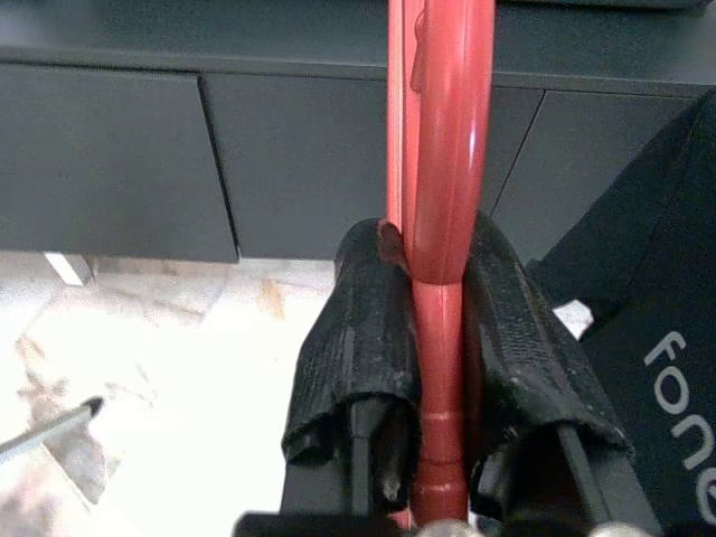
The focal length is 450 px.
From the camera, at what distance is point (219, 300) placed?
0.968 m

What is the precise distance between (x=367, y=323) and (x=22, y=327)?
3.562 feet

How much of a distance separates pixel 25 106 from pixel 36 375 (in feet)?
1.854

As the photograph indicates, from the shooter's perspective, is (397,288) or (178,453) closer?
(397,288)

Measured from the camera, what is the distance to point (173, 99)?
0.501 metres

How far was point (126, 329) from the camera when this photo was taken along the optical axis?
91.6cm

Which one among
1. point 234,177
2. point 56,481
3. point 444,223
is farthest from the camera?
point 56,481

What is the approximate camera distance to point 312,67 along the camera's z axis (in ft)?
1.579

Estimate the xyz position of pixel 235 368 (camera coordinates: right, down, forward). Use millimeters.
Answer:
(-239, 207, 877)

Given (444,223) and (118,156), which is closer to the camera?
(444,223)

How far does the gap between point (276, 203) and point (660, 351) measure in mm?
485

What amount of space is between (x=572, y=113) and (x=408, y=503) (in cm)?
56.2

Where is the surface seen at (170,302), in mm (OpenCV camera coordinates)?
(-399, 86, 958)

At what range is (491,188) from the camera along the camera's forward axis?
24.45 inches

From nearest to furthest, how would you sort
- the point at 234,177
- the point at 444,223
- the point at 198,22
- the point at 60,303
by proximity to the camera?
the point at 444,223, the point at 198,22, the point at 234,177, the point at 60,303

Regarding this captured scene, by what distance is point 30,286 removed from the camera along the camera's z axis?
957 mm

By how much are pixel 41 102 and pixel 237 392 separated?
56.2 centimetres

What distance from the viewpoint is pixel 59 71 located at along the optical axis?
0.474 m

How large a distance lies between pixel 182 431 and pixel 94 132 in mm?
528

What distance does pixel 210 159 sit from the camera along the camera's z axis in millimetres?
570

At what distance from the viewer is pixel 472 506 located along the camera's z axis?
2.52 inches

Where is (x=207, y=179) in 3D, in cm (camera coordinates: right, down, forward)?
(-20.0, -11.0, 59.9)
